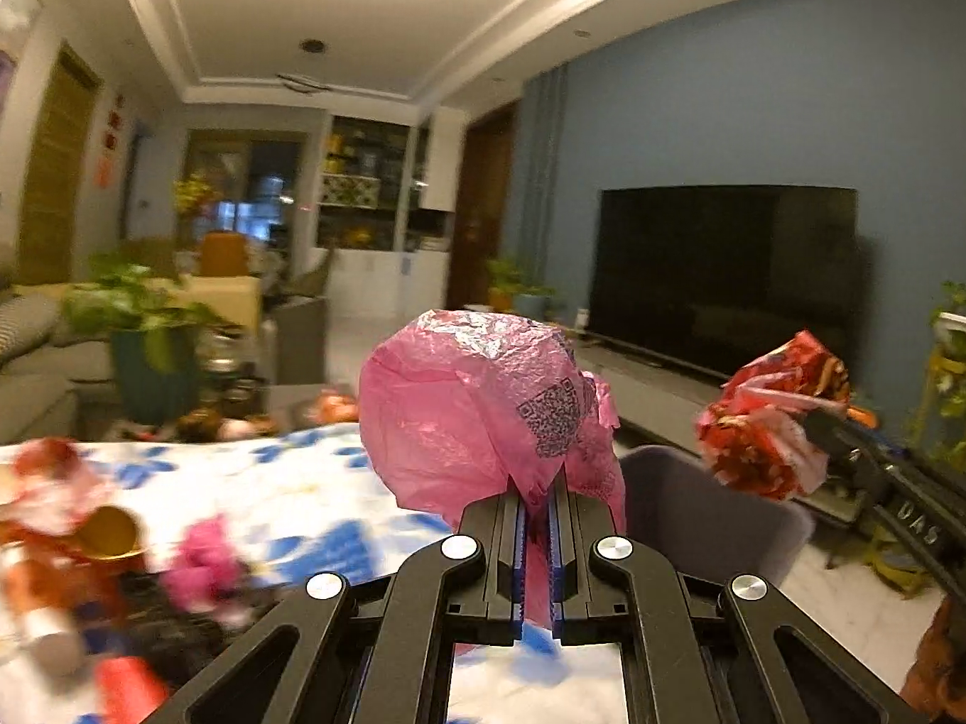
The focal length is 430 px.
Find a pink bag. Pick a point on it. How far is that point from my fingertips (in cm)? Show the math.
Where the fingertips would meet: at (538, 473), depth ≈ 13.1 cm
Pink bag: at (469, 401), depth ≈ 10.2 cm
Ahead = object depth − fingertip depth = 10.2 − 13.1 = -2.9 cm
Right of the fingertips ≈ -1.6 cm
Down from the fingertips ≈ -2.5 cm
Straight-line distance = √(ahead² + right² + down²) = √((-2.9)² + (-1.6)² + (-2.5)²) = 4.1 cm
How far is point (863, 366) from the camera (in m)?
1.316
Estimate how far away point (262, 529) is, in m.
0.306
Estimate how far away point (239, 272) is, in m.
2.421
